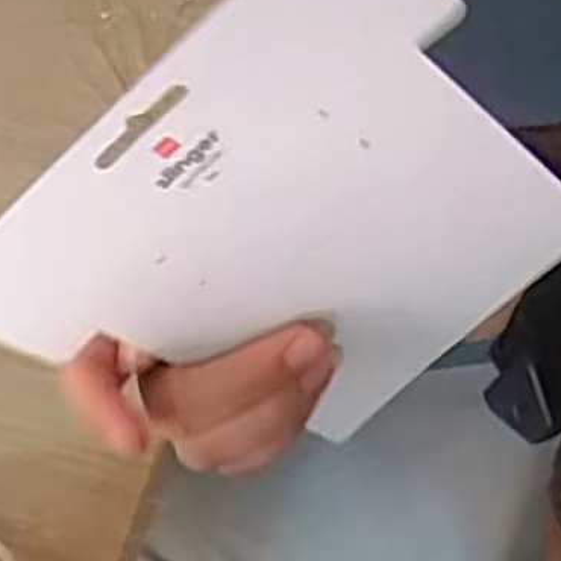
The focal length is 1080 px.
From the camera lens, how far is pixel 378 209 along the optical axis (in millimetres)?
340

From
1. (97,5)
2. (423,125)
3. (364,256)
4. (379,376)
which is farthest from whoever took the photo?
(97,5)

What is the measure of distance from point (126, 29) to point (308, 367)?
0.25 metres

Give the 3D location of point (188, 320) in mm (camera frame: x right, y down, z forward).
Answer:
(-29, 13, 347)

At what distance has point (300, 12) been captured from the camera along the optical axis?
0.884ft

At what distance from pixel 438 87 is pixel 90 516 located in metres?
0.21

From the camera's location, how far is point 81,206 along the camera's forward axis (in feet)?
0.98

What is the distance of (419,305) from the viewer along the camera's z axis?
38.2 cm

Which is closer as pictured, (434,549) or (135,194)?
(135,194)

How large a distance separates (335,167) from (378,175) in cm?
1.6

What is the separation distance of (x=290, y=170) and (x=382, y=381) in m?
0.12

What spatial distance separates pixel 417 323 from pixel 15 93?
0.25 metres

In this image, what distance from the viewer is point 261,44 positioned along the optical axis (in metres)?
0.28

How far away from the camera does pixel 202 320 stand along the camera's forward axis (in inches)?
13.77

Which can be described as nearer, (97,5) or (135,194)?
(135,194)

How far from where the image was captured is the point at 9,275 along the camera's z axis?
0.31 metres

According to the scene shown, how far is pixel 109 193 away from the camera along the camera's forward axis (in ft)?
0.98

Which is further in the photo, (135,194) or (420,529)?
(420,529)

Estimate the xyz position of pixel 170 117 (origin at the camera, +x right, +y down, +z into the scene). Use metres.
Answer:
(-0.029, -0.043, 0.285)

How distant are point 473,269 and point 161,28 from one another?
0.796ft

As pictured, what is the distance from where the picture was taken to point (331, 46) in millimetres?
283

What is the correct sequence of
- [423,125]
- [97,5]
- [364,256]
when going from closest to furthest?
[423,125], [364,256], [97,5]

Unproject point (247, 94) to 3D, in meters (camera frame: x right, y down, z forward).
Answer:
(-0.009, -0.050, 0.287)
